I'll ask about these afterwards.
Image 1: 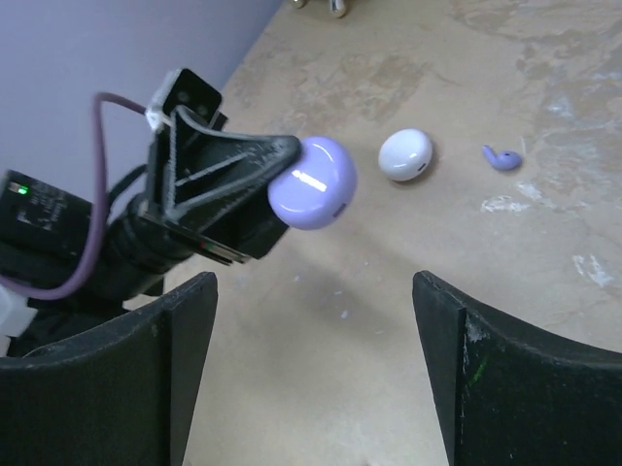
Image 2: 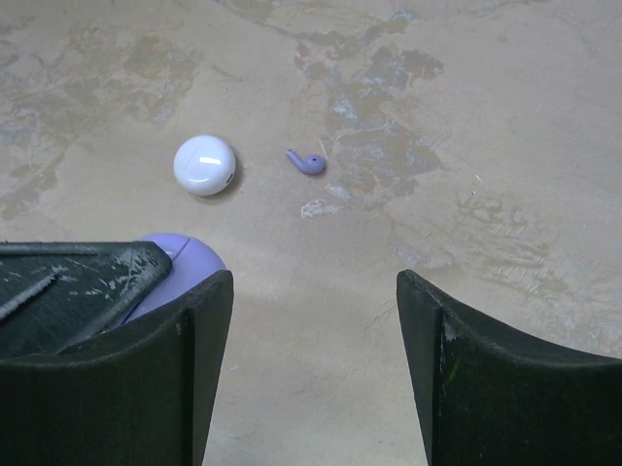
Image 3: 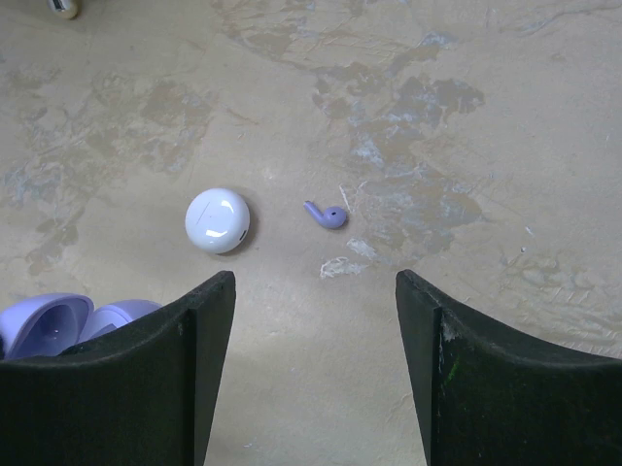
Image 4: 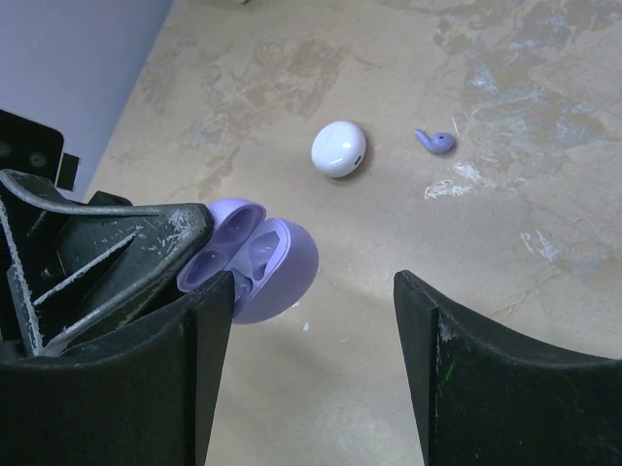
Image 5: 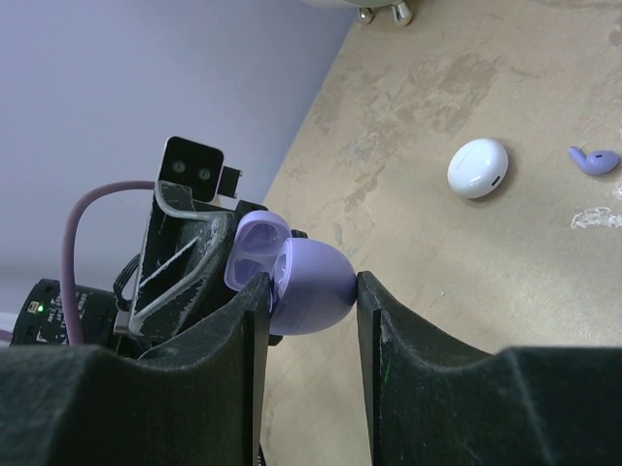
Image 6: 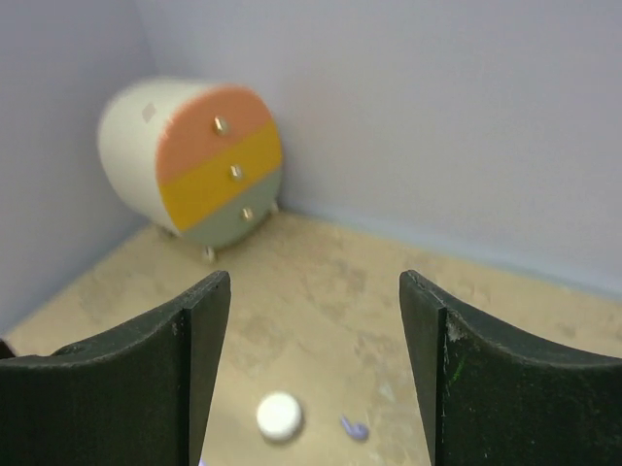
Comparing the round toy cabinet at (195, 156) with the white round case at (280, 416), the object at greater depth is the round toy cabinet.
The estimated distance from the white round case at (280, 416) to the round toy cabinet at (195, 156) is thirty-five centimetres.
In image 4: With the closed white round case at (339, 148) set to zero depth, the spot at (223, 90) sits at fifteen centimetres.
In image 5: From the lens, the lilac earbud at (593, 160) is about twenty-three centimetres away.
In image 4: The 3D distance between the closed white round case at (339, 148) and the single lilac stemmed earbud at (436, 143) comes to eight centimetres.
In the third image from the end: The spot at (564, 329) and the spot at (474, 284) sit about six centimetres from each other.
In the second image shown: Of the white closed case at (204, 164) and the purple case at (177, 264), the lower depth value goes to the purple case.
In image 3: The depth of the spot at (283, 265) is twenty-eight centimetres.
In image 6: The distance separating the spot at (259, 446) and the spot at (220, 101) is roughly forty-four centimetres.
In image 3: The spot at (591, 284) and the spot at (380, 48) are twenty-two centimetres apart.
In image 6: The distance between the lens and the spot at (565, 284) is fifty-two centimetres.
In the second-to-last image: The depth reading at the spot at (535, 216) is twenty-six centimetres.
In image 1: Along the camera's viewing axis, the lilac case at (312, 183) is nineteen centimetres out.
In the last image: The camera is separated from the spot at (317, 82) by fifty-five centimetres.
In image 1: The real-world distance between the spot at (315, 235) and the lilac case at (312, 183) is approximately twenty-one centimetres.
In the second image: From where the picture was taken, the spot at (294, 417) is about twenty-seven centimetres away.
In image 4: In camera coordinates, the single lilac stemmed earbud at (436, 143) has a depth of twenty-eight centimetres.
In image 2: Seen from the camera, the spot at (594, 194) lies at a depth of twenty-eight centimetres.
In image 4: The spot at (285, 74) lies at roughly forty-one centimetres from the camera.
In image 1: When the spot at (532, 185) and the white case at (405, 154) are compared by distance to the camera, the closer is the spot at (532, 185).
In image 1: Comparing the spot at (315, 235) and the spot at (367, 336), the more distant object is the spot at (315, 235).
